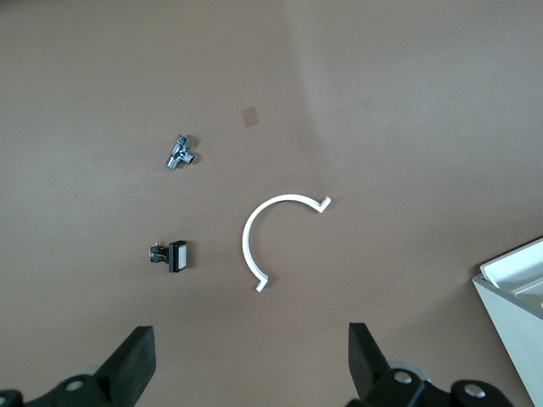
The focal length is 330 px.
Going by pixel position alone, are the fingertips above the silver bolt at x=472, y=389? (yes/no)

Yes.

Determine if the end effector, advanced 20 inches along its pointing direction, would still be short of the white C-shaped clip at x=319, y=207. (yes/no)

no

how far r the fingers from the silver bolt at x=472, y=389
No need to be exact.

The Euclidean distance from the gripper fingertips to the silver bolt at x=472, y=389 is 10 centimetres.

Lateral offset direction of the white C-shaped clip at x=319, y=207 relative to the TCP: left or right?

To reach the white C-shaped clip at x=319, y=207, the hand has to go right.

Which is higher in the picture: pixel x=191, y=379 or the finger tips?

In the picture, the finger tips appear higher than pixel x=191, y=379.

